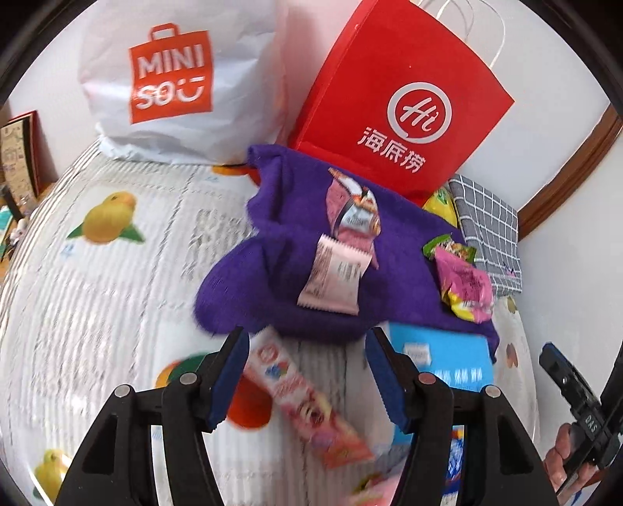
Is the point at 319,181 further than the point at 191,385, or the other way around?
the point at 319,181

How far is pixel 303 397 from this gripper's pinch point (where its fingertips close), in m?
0.049

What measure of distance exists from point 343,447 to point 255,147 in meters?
0.281

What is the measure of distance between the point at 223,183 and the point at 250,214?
0.085 metres

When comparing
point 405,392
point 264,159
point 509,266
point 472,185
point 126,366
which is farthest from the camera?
point 509,266

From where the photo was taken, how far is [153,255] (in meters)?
0.167

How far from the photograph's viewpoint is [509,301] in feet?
1.360

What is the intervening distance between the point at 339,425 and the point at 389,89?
0.309 m

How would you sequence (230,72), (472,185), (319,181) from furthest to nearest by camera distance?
1. (472,185)
2. (319,181)
3. (230,72)

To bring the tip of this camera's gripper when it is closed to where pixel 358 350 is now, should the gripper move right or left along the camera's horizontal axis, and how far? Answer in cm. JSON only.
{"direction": "right", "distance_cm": 4.0}

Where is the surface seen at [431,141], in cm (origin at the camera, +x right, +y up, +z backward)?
(15.7, 16.3, -24.2)

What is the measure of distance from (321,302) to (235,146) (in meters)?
0.186

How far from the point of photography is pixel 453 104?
7.55 inches

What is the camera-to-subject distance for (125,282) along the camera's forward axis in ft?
0.478

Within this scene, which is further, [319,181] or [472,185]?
[472,185]

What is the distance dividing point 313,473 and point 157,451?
0.110 m

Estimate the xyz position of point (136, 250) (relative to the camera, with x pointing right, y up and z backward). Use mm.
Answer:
(-141, 16, -161)

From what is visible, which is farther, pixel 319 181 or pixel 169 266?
pixel 319 181

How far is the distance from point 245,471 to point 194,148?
29.3cm

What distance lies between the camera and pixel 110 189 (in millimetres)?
174

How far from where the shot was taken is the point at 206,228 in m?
0.198

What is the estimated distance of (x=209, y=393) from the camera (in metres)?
0.065

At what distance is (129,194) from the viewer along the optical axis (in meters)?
0.182

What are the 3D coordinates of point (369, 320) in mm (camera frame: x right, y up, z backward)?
(48, -38, -177)

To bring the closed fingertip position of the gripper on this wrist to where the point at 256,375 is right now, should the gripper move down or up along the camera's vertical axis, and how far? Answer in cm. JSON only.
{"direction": "down", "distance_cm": 3.5}

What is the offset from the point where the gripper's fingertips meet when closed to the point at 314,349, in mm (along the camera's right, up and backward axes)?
(6, -28, -53)

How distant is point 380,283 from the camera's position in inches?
9.79
